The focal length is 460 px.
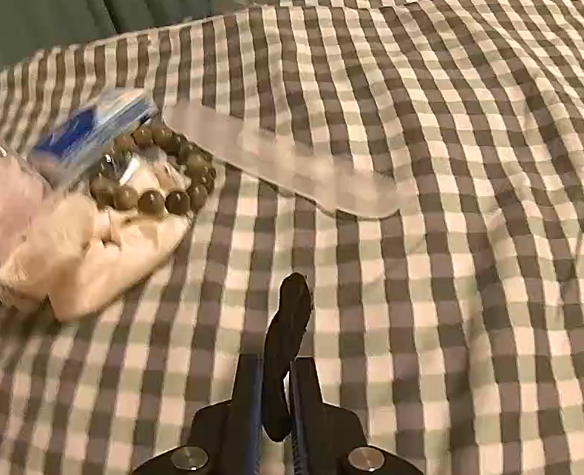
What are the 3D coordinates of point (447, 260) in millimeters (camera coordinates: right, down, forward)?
(62, 9, 173)

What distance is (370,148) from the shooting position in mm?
214

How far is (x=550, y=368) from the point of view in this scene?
0.137m

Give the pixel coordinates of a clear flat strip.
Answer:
(304, 172)

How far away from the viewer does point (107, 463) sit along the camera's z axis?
0.463 feet

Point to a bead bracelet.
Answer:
[156,187]

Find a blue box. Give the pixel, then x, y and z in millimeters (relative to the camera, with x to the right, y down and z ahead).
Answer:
[89,135], at (-110, -56, 228)

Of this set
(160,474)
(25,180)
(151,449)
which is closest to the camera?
(160,474)

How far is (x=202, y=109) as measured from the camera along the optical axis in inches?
10.33

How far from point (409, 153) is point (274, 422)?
140 mm

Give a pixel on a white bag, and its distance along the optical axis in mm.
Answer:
(104, 257), 182 mm

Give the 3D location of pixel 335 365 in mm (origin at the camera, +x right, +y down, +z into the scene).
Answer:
(16, 45, 157)

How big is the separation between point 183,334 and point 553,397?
13.9cm

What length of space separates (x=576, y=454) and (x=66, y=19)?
2079mm

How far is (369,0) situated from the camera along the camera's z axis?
0.984 feet

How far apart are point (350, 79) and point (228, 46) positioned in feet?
0.314

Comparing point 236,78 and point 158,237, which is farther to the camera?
point 236,78

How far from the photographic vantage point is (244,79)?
269 mm

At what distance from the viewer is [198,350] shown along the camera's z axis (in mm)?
166

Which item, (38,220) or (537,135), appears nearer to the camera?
(38,220)

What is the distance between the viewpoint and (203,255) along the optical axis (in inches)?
7.63
